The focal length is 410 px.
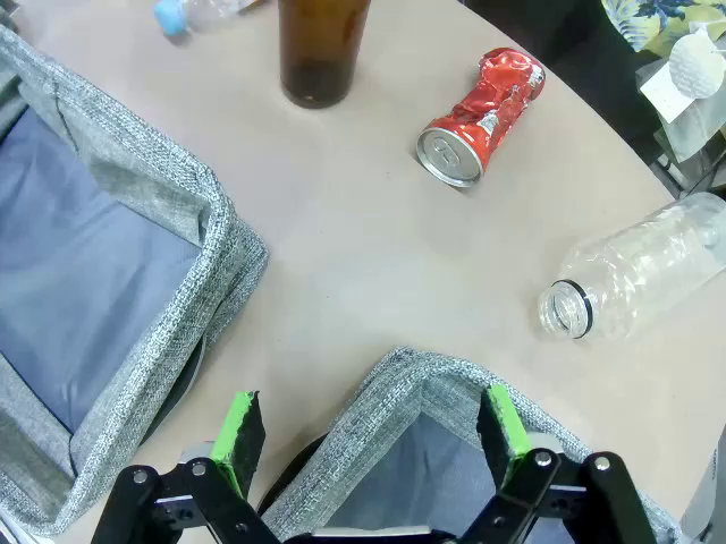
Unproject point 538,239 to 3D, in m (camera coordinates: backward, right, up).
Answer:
(-0.300, 0.137, 0.032)

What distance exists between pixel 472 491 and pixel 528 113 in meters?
0.31

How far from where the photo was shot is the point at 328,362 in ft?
0.86

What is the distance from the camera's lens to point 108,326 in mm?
236

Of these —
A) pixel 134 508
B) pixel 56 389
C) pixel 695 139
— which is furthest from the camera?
pixel 695 139

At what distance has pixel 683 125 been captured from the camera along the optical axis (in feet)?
1.21

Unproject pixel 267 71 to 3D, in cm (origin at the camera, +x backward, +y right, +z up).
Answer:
(-28.8, -7.6, 16.4)

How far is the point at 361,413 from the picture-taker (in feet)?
0.58

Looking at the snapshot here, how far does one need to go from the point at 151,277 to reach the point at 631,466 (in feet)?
1.37

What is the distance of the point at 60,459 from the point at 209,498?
224mm

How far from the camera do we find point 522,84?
0.896 ft

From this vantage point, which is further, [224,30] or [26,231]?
[224,30]

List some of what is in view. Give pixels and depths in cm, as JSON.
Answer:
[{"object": "Can basket", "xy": [397, 380], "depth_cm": 17.9}, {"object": "crushed red can", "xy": [482, 102], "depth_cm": 27.2}]

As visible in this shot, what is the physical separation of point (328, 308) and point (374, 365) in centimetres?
4.8

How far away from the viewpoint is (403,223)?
0.933 ft

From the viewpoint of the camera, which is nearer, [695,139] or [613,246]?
[613,246]

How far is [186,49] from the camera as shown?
0.923 feet

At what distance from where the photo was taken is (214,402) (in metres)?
0.25
